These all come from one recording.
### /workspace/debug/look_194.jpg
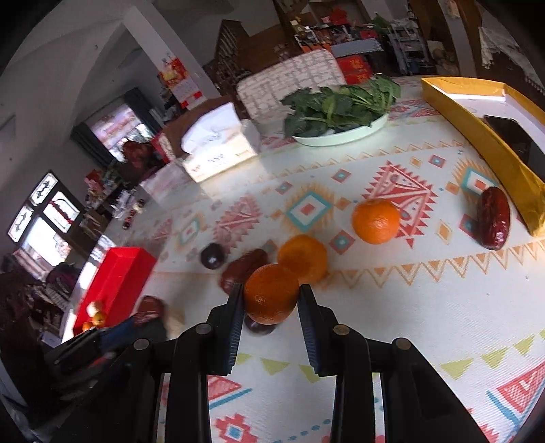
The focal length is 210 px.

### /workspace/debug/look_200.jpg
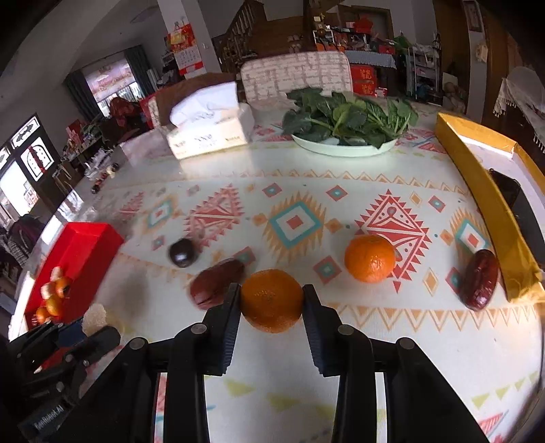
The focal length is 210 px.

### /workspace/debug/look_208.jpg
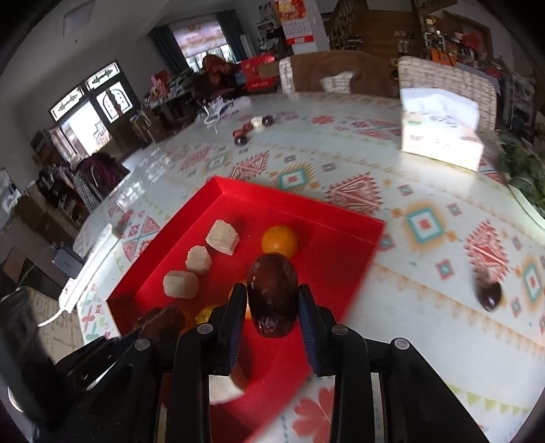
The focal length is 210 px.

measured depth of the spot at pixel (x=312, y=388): 126 mm
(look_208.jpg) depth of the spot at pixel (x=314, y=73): 630 mm
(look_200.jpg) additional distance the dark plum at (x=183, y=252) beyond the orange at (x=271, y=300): 72 mm
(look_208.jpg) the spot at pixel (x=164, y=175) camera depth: 441 mm
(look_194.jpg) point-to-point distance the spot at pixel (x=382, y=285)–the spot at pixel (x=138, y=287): 304 mm
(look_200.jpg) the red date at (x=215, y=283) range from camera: 136 mm
